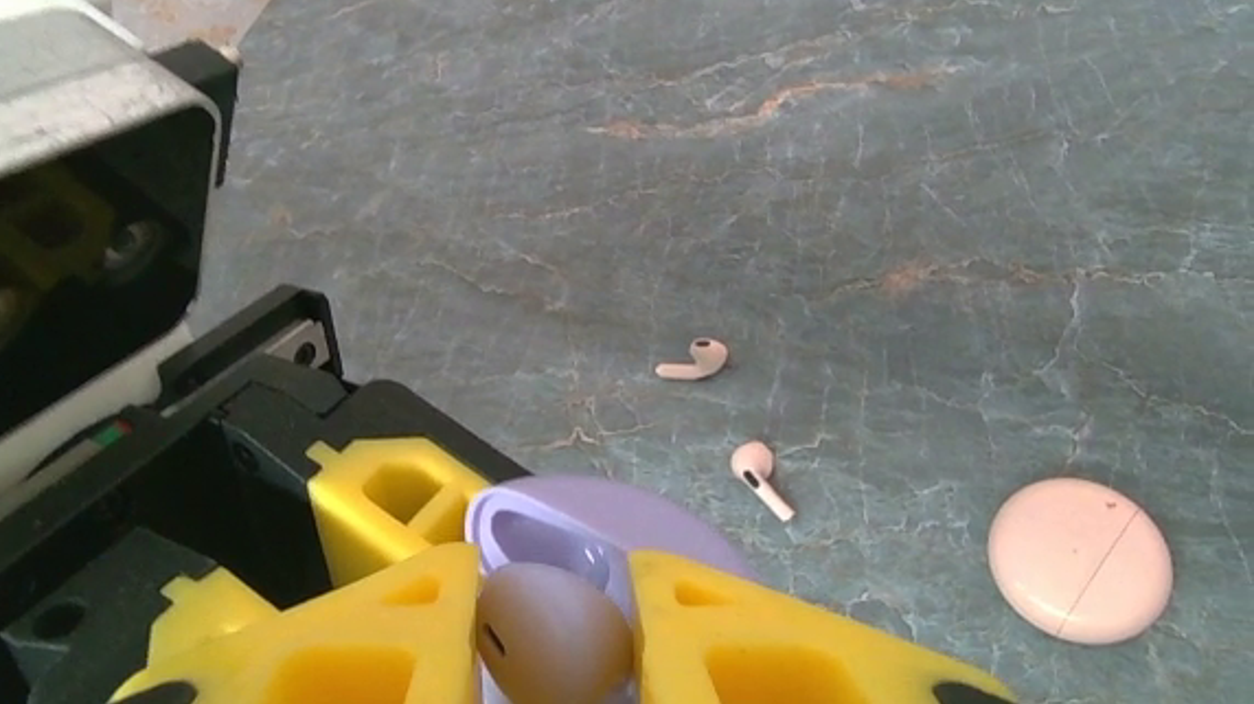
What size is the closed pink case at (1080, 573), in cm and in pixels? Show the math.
Real span ≈ 4.9 cm
Edges: (1080, 479), (1080, 643)
Apparent span = 643 - 479 = 164 px
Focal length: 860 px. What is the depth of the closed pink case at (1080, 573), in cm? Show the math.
Depth = focal length × real span / apparent span = 860 × 4.9 / 164 = 25.7 cm
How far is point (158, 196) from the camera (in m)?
0.106
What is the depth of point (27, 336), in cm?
10.1
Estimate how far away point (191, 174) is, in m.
0.109
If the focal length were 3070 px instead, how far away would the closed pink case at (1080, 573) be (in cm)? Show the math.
Depth = focal length × real span / apparent span = 3070 × 4.9 / 164 = 91.7 cm
